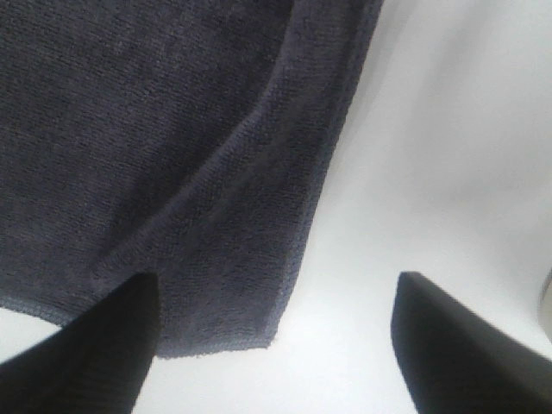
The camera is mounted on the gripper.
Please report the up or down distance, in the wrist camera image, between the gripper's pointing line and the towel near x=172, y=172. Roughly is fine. up 20 mm
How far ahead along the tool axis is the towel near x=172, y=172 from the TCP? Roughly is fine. around 56 mm
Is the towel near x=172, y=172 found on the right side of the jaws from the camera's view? no
